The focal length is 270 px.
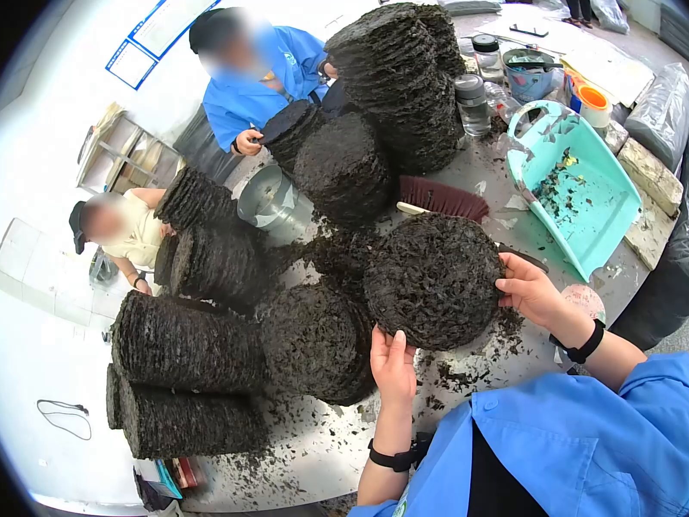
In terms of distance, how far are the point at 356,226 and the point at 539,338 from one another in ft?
1.597

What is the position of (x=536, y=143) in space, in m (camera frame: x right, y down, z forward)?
(0.339, -0.214, 0.354)

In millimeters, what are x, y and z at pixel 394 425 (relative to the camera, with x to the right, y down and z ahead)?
(68, 240, 324)

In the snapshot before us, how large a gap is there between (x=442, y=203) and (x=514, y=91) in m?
0.436

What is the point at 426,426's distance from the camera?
1.379 ft

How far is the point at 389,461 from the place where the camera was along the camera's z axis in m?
0.311

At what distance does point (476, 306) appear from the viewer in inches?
13.34

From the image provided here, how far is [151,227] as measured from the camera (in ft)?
3.274

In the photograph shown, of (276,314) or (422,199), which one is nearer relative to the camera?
(276,314)

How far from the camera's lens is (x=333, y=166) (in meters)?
0.514

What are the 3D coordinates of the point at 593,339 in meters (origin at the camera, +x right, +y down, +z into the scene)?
(0.339, 0.110, 0.229)

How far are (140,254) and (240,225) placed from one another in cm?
67.3

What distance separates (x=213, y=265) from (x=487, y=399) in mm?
673

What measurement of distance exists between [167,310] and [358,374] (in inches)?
16.33

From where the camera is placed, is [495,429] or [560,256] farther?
[560,256]

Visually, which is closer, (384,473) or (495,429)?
(495,429)

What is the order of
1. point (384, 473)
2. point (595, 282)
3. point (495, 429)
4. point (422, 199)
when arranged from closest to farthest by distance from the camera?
point (495, 429)
point (384, 473)
point (595, 282)
point (422, 199)

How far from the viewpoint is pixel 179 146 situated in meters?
2.401

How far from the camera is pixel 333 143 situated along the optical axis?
1.789 feet

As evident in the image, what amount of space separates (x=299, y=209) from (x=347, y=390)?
572 millimetres

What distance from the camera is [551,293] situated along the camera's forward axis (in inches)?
10.39

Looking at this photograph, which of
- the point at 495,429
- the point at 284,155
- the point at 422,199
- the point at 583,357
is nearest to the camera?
the point at 495,429

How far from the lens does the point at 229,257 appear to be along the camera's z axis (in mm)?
702
